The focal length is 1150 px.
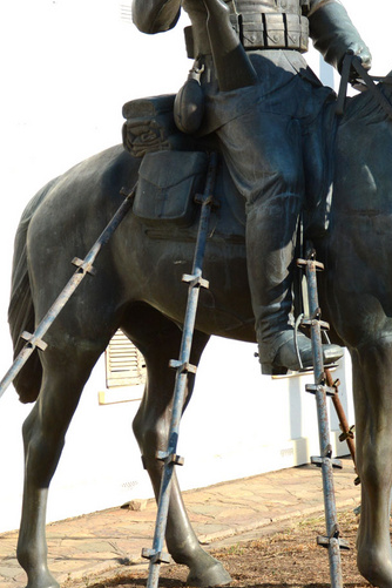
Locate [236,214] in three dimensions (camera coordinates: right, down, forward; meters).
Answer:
(0.18, -0.35, 4.97)

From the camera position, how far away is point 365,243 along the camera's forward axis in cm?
459

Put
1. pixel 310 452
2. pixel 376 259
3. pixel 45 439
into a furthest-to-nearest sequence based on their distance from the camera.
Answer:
1. pixel 310 452
2. pixel 45 439
3. pixel 376 259

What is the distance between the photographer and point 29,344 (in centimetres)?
504

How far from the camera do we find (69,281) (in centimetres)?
520

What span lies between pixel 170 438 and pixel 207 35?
1.77 meters

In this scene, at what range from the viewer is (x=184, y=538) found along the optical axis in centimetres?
570

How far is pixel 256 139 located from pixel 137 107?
0.71m

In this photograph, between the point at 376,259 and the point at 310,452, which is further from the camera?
the point at 310,452

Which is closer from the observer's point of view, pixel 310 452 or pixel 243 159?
pixel 243 159

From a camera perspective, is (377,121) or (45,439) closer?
(377,121)

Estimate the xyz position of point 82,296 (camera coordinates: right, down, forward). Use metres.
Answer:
(-0.54, 0.01, 5.50)

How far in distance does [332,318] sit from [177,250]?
0.79 metres

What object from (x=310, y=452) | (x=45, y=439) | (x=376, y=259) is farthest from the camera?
(x=310, y=452)

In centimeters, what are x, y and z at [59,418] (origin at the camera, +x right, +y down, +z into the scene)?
(-66, 60, 557)

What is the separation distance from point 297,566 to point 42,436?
59.4 inches

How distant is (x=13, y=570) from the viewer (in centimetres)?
655

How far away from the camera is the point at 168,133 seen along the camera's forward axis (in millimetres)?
5046

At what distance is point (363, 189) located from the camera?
461 centimetres

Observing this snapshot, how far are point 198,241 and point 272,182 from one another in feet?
1.43

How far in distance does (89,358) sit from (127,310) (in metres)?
0.36

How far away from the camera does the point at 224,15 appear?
15.3 ft

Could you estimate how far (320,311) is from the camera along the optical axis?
487 centimetres
